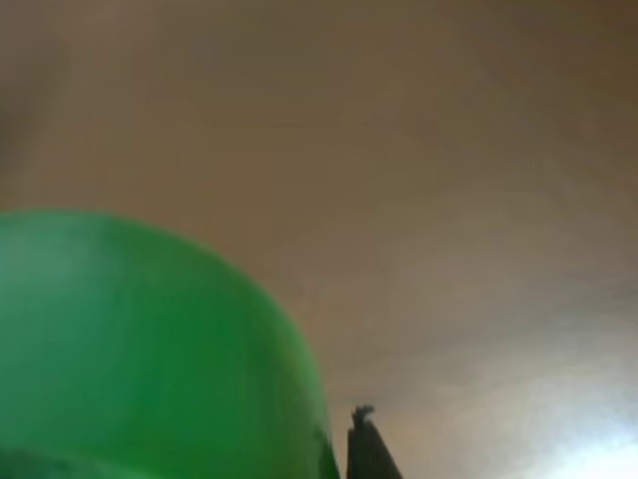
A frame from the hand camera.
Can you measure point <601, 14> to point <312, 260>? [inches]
8.8 in
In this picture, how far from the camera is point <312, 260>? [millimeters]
331 mm
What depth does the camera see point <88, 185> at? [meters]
0.339 m
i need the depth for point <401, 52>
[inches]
13.0 in
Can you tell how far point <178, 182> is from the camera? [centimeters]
33.6 cm
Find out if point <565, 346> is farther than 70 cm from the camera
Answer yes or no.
No
